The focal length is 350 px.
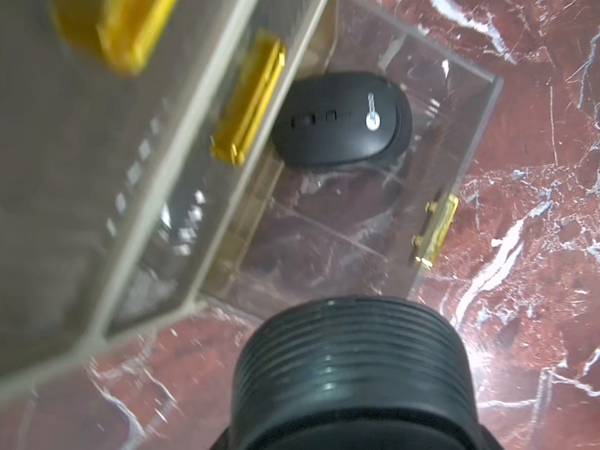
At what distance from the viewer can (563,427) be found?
245mm

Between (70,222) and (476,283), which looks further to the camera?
(476,283)

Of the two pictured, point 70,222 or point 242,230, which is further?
point 242,230

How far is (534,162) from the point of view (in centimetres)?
25.9

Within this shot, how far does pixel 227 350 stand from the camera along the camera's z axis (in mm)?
273

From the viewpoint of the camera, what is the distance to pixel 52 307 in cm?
10.0

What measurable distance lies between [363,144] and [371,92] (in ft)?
0.104

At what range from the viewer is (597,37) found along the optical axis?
0.852 ft

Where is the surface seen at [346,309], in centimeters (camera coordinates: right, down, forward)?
(1.1, 1.7, 7.4)

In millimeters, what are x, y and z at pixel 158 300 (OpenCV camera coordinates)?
(-58, 30, 157)

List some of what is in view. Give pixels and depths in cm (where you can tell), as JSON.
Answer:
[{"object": "sixth mouse", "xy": [343, 120], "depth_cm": 22.9}, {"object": "clear plastic drawer", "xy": [466, 157]}]

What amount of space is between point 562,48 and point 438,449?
0.329 m

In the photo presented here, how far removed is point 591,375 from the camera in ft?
0.803

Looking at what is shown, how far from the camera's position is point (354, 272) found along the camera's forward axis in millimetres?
268

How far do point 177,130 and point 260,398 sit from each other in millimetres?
80

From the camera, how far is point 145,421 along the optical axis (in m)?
0.276

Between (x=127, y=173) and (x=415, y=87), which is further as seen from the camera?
(x=415, y=87)

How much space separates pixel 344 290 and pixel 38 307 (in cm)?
20.0
